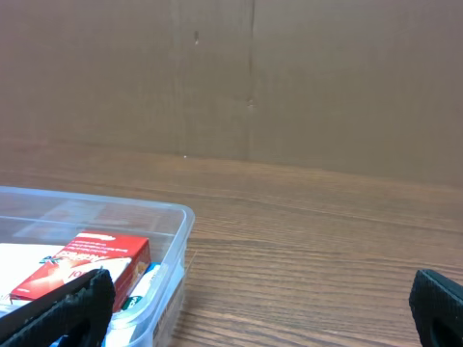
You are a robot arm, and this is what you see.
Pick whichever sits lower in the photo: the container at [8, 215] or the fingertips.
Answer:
The fingertips
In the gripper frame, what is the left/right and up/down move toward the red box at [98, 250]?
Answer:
5.6 inches to the left, 4.2 inches down
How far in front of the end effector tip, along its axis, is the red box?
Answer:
6.0 inches
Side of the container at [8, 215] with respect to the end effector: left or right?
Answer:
Left
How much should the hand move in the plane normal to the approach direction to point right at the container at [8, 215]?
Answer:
10.0 inches to the left, 3.9 inches down
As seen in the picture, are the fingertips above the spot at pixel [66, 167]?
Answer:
No
